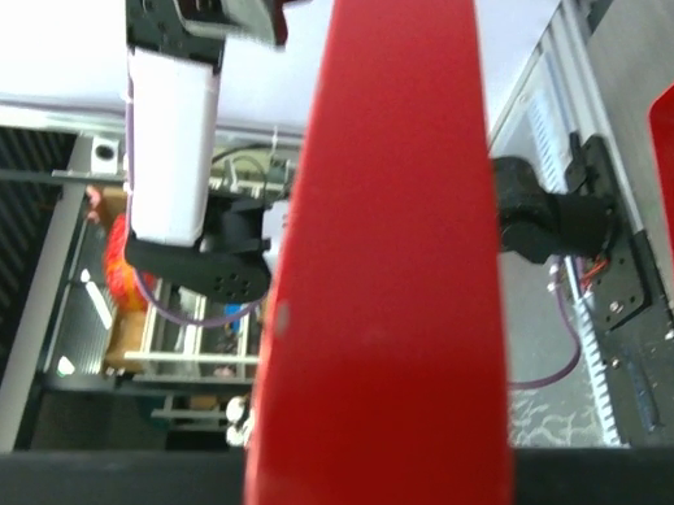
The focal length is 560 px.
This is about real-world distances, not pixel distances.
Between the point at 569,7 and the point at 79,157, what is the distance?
4473 mm

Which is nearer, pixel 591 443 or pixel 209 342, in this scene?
pixel 591 443

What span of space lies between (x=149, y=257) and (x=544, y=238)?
1.131 feet

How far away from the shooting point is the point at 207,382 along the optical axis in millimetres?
4351

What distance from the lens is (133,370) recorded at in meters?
4.309

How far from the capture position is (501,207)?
491mm

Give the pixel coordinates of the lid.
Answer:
(385, 288)

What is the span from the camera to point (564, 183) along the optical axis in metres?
0.632

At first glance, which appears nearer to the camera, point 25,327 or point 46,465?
point 46,465

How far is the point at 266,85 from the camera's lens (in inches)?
31.35

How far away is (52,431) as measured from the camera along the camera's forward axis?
13.762 feet

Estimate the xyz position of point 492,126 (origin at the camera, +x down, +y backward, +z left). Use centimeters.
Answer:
(-19.0, -84.0, -23.7)

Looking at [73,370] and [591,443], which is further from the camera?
[73,370]

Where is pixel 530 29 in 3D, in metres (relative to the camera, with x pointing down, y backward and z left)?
(-0.287, -0.713, -0.250)

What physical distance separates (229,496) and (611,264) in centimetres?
55.4

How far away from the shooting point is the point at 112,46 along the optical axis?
2.460ft

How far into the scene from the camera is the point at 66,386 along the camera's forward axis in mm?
4192

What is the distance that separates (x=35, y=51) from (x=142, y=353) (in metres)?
3.686
